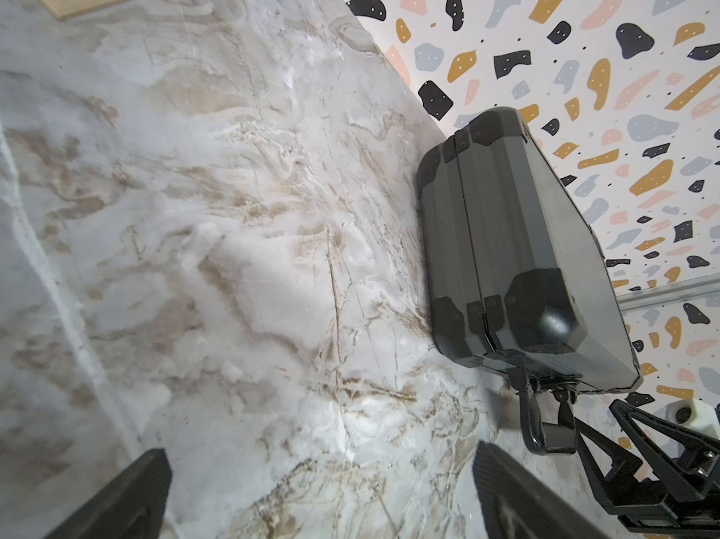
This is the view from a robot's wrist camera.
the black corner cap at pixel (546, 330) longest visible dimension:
58 mm
